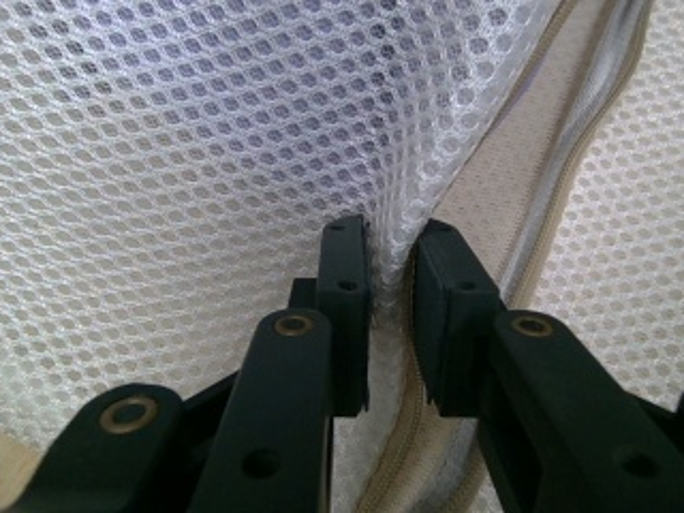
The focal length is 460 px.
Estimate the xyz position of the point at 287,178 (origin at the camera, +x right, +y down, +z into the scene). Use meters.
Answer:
(-0.013, -0.018, 0.107)

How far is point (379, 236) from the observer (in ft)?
0.335

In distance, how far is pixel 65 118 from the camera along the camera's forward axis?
0.101 m

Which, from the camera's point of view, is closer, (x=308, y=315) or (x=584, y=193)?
(x=308, y=315)

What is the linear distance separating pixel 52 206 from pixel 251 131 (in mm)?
47

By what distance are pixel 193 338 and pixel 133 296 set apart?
0.017 metres

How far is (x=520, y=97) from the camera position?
0.125 m

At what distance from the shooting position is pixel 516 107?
0.126 meters

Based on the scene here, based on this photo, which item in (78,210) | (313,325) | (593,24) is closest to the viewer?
(313,325)

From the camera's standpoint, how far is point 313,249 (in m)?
0.111

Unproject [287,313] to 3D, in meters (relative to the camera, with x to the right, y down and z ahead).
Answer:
(-0.009, 0.009, 0.076)

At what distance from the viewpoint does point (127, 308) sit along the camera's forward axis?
0.104m

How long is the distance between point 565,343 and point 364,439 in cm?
5.4

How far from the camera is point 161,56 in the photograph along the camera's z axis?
4.00 inches

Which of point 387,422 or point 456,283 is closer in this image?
point 456,283

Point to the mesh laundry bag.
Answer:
(221,140)

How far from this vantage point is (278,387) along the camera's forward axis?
0.200 ft

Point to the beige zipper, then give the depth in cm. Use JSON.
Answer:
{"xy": [567, 178], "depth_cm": 12.3}

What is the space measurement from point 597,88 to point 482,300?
0.286 ft
